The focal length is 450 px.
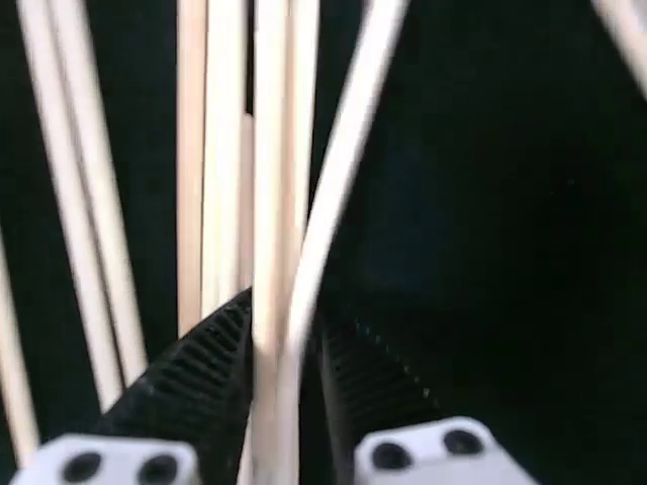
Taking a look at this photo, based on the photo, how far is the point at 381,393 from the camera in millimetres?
94

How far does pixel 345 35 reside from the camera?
0.103 m

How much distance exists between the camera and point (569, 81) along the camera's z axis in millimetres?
109

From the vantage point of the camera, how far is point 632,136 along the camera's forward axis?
0.115m

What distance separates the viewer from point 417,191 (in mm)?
117

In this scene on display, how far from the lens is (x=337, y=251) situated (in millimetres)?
120

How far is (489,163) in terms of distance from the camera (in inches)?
4.53

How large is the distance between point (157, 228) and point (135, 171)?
0.015 meters

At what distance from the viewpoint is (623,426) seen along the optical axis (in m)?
0.149

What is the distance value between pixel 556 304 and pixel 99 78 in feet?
0.434

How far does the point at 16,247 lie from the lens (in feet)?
0.382

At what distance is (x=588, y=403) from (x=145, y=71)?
0.520ft

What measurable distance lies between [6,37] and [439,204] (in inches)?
4.21

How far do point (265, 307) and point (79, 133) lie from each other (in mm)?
61

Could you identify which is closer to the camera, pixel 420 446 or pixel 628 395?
pixel 420 446

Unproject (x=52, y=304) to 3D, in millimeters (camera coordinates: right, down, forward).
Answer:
(-76, 17, 123)

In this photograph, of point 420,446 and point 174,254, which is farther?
point 174,254

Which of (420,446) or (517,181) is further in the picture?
(517,181)

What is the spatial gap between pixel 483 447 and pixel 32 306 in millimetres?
117

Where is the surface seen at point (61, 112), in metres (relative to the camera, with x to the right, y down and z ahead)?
(-0.063, -0.030, 0.106)

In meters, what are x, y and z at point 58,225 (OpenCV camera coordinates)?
(-0.069, -0.004, 0.115)
